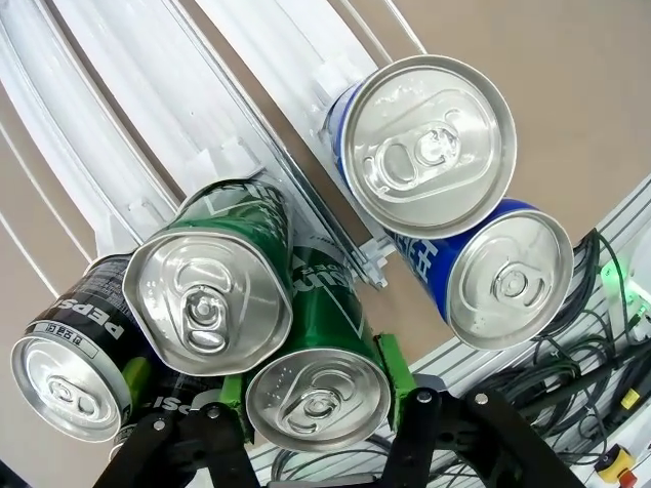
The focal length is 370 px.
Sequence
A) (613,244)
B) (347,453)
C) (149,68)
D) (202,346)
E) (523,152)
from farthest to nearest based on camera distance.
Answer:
(347,453)
(613,244)
(523,152)
(149,68)
(202,346)

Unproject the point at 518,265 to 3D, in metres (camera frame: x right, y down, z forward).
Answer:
(0.063, 0.007, 0.110)

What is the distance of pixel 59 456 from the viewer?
0.321 meters

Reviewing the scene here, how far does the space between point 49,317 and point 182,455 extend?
0.243 feet

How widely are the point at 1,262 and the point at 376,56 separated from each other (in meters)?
0.346

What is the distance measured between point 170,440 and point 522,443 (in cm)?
9.7

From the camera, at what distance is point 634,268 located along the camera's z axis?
42.5 centimetres

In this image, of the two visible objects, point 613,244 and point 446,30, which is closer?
point 446,30

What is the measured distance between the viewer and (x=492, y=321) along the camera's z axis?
11.6 cm

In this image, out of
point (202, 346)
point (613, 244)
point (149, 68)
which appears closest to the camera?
point (202, 346)

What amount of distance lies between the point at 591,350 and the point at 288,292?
61.8cm

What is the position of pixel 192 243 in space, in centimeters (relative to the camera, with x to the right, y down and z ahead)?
(-3.7, 0.0, 10.0)

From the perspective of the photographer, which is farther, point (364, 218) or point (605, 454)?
point (605, 454)

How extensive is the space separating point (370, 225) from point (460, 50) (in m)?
0.136

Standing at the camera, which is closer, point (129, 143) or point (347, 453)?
point (129, 143)

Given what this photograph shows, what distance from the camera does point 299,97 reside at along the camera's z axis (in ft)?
0.697

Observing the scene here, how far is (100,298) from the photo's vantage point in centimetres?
13.1

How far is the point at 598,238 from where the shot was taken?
0.410m

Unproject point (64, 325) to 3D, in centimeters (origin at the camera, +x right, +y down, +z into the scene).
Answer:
(-9.4, 2.9, 10.8)

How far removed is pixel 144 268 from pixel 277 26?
6.77 inches

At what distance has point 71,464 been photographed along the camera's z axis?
0.326 m

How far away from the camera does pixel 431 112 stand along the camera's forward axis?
0.093 meters

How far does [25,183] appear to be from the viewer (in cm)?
21.9
